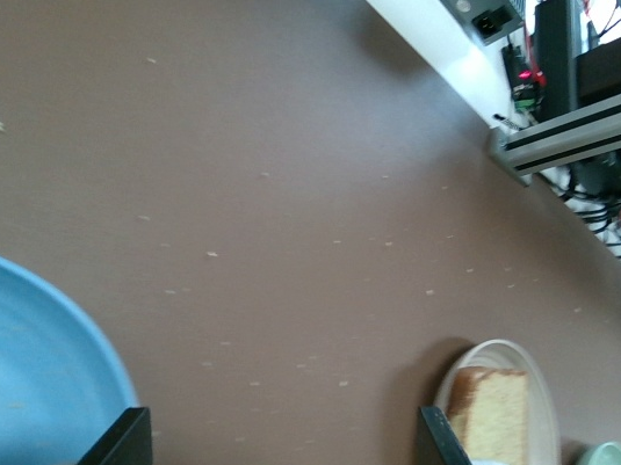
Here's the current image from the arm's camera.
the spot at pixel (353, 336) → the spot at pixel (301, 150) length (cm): 14
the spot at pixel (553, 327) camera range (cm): 54
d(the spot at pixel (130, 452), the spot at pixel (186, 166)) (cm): 17
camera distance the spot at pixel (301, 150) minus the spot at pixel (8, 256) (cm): 13
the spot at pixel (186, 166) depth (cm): 27
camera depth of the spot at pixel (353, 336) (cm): 33
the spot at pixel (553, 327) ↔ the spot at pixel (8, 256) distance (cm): 56
